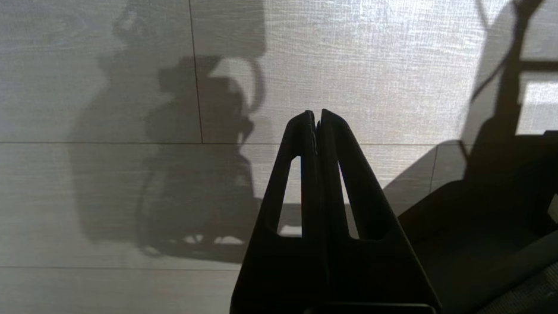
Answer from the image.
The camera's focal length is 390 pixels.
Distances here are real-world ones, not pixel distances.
Question: Please determine how far apart pixel <190, 32> and pixel <155, 144> are.
Answer: That's roughly 14.0 centimeters.

Question: checking depth order, pixel <155, 144> or pixel <147, 252> nearer the camera?
Answer: Pixel <155, 144>.

Question: does the camera sit more than 70 centimeters from pixel <190, 32>
Answer: No

Question: what depth is pixel <474, 147> at
Answer: It's about 45.3 centimeters away.

Question: Camera-to-pixel <500, 124> range?
Answer: Roughly 44.0 centimeters.

Question: Tell me the distance between the camera and pixel <50, 305>.
Answer: Depth: 59.0 centimeters.

